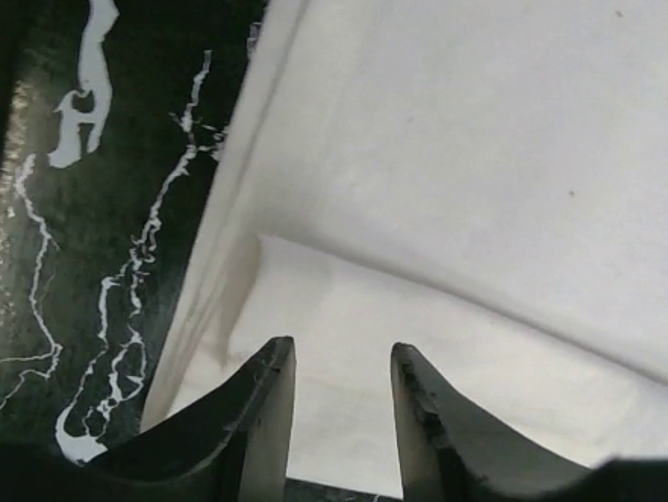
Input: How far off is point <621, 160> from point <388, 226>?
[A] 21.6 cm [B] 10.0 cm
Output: B
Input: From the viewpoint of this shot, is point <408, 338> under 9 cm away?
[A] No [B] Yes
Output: A
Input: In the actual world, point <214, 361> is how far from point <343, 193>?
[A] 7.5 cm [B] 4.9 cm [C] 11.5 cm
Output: A
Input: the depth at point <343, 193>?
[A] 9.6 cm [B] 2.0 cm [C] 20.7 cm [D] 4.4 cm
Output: C
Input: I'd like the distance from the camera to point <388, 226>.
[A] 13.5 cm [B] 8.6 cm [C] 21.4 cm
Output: C
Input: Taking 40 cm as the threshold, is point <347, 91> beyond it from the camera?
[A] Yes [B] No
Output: B
